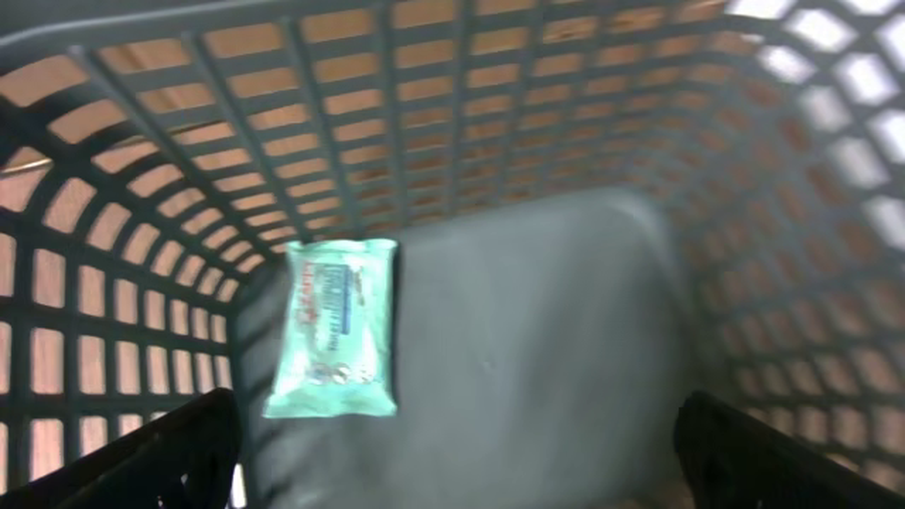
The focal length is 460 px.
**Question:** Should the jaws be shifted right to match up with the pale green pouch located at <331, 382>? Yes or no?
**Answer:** No.

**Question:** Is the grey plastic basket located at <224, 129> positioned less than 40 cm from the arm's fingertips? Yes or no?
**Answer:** Yes.

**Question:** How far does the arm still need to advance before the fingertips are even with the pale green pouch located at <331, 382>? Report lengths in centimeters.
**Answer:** 17.1 cm.

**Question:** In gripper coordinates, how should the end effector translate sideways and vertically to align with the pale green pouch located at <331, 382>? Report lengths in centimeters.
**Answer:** Left by 8.5 cm, then down by 14.3 cm.

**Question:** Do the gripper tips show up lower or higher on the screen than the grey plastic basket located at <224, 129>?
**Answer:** Lower.

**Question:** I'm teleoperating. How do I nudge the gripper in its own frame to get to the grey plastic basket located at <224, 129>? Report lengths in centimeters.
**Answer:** Left by 10.9 cm, then up by 3.0 cm, then forward by 14.9 cm.

